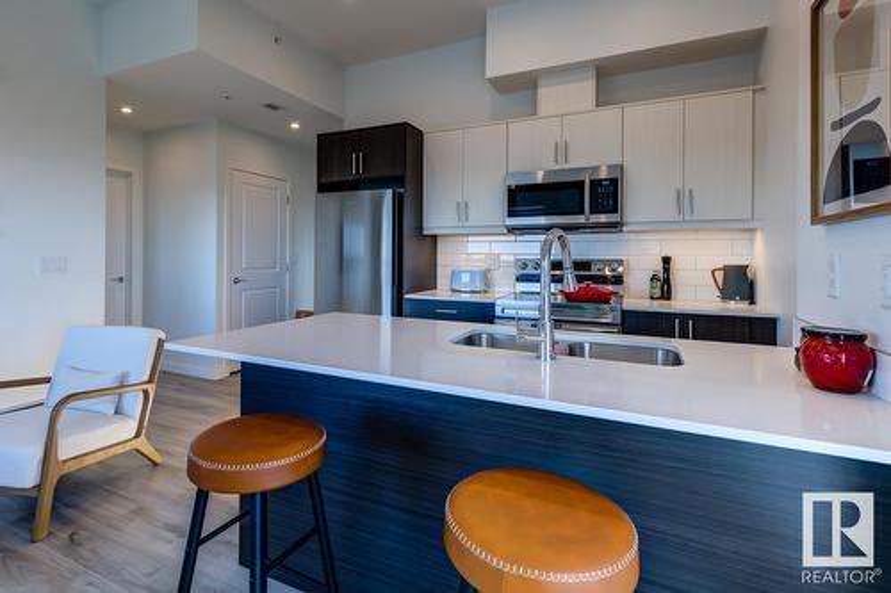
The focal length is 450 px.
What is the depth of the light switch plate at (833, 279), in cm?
133.1
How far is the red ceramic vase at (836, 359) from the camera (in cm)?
106.4
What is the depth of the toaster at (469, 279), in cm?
382.8
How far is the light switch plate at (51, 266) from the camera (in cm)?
325.2
